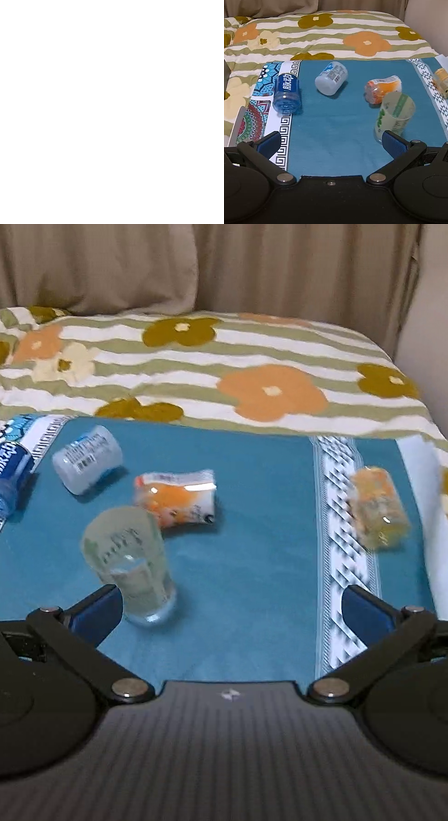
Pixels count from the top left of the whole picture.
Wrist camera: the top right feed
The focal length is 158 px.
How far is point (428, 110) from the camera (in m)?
0.375
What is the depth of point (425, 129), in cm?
33.7
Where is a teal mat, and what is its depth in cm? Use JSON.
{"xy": [334, 129], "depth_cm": 34.8}
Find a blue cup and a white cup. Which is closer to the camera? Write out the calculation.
Blue cup: at (287, 93), depth ≈ 33.8 cm
White cup: at (331, 81), depth ≈ 37.5 cm
Depths: 33.8 < 37.5
Closer: blue cup
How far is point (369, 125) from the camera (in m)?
0.354
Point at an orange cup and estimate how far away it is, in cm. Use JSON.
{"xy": [383, 87], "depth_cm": 35.2}
